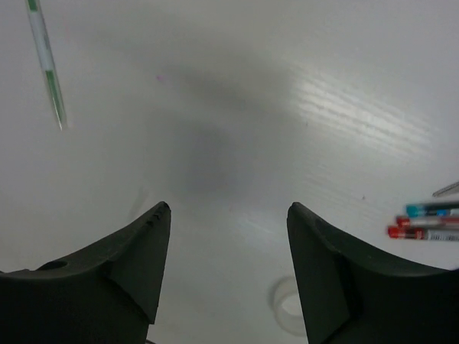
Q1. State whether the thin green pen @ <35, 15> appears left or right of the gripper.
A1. Left

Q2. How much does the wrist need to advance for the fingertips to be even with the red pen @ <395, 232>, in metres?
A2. ~0.043 metres

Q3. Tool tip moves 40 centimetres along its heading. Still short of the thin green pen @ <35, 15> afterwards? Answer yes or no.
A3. No

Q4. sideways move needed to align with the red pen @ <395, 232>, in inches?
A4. 5.6 inches to the right

